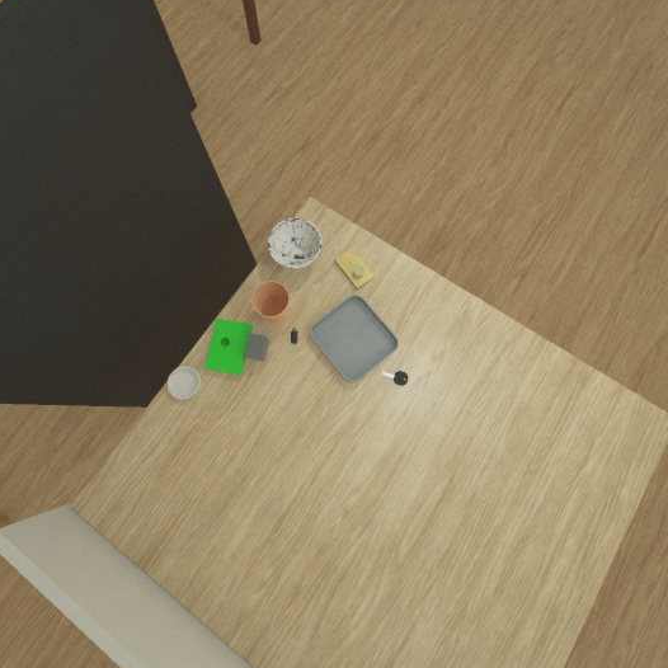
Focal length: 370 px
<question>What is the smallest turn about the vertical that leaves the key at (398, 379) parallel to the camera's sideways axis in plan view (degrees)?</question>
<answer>16</answer>
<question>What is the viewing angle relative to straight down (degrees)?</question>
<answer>12</answer>
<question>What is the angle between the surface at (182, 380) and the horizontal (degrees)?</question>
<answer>1</answer>
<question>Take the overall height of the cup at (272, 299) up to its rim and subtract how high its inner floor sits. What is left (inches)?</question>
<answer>2.8</answer>
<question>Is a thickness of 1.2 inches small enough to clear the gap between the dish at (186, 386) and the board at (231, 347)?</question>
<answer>No.</answer>
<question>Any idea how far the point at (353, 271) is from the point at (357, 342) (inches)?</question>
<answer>5.8</answer>
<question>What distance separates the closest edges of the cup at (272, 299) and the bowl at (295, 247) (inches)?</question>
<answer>1.7</answer>
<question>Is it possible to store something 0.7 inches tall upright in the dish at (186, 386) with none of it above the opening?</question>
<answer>No.</answer>
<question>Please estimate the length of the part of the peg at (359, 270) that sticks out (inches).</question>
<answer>0.4</answer>
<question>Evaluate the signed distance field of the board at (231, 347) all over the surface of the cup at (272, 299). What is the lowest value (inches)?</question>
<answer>1.0</answer>
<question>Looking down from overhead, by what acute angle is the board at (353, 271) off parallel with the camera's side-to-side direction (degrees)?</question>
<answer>54</answer>
